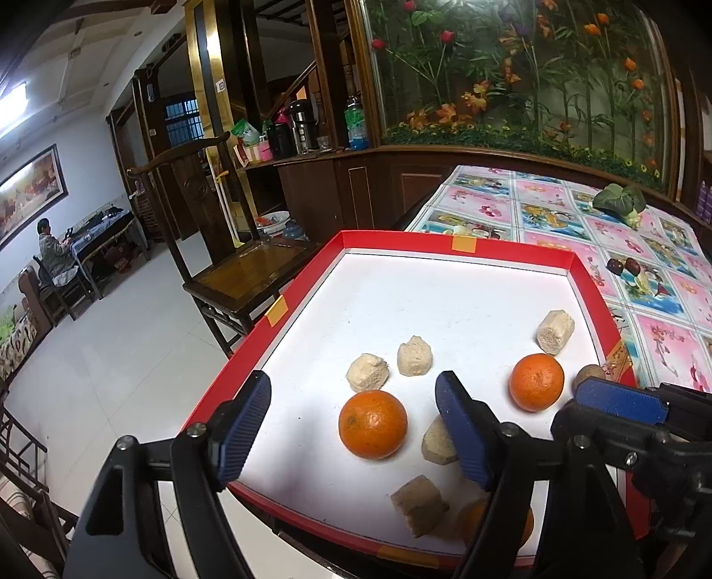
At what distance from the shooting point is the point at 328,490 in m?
0.117

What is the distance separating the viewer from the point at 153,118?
6.784 feet

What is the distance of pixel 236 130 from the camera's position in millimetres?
1468

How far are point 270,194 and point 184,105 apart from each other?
3.835 meters

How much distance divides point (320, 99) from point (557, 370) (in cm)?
177.8

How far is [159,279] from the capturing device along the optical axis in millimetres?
2184

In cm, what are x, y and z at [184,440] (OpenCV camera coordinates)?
(-5.1, 4.2, 6.4)

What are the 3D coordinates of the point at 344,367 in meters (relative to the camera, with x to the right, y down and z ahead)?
(-0.006, 0.045, 0.182)

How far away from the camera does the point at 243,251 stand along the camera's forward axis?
105.7 centimetres

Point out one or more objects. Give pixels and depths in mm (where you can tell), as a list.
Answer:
- leafy green vegetable (620, 203)
- wooden chair (231, 271): 931 mm
- orange (372, 424): 115 mm
- red-rimmed white tray (459, 258): 264 mm
- floral tablecloth (556, 214): 386 mm

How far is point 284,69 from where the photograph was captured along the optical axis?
349.0 cm

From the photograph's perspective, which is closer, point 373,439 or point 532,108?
point 373,439

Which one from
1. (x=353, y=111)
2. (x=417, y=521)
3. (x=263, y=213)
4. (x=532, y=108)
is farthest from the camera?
(x=263, y=213)

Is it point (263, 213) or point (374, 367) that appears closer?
point (374, 367)

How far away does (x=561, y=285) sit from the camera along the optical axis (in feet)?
0.698

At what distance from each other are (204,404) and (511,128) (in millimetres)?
1559

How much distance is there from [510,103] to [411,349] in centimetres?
145.3

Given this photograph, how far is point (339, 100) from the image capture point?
129.1 centimetres
